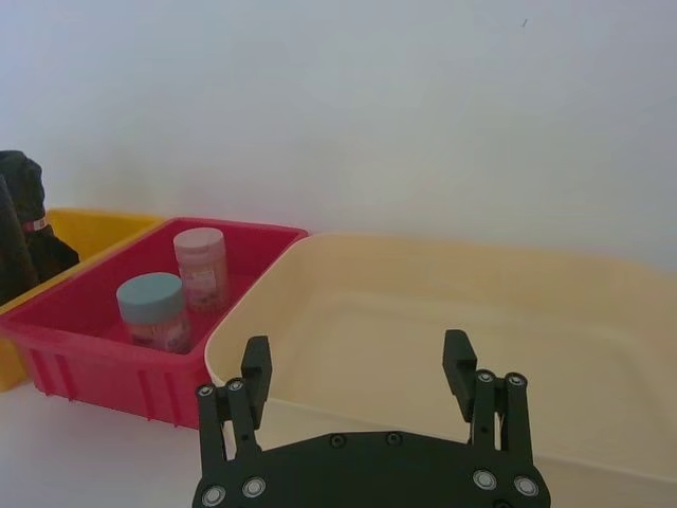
1. Could you check which is nearer to the camera, the surface at 131,106 or the surface at 380,122?
The surface at 380,122.
2. Give me the depth of the surface at 119,239. In inches, please. No need to be exact.
21 inches.
3. Depth of the surface at 240,21 from the viewer? In inches, please. No need to be exact.
15 inches.
4. The surface at 510,474 is how far from the surface at 131,106? In inches, please. No need to be exact.
20 inches.
5. I'd like to know the distance between the surface at 380,122 and the surface at 175,232. In inches, please. No need to be exact.
11 inches.
